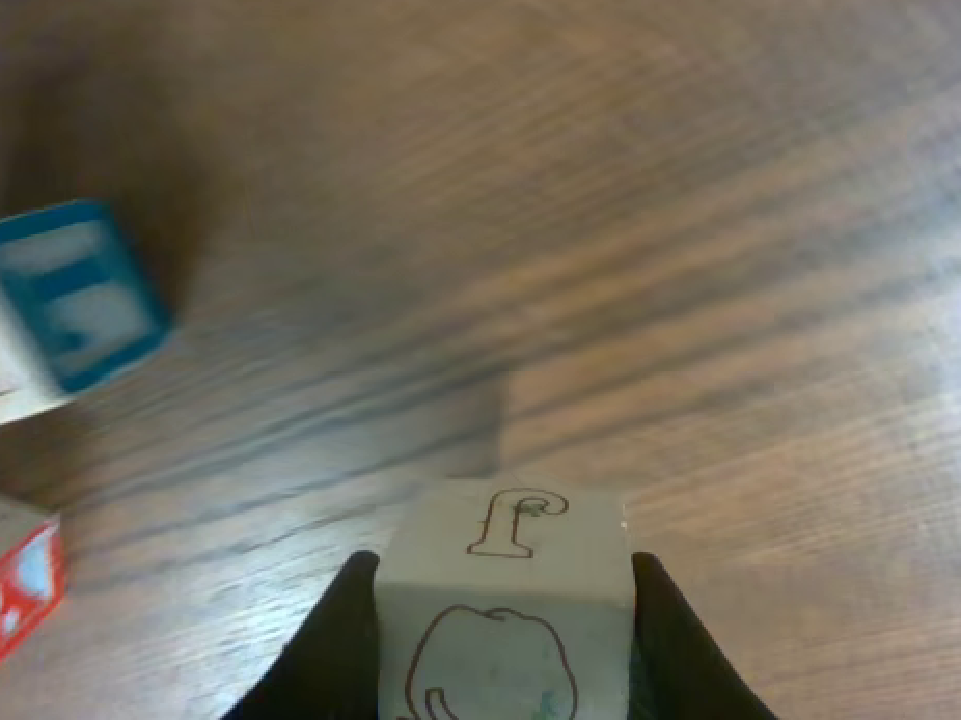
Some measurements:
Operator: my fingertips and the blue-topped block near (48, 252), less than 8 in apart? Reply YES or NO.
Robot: YES
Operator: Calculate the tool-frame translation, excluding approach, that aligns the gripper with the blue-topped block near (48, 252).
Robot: 3.0 in left; 1.5 in up
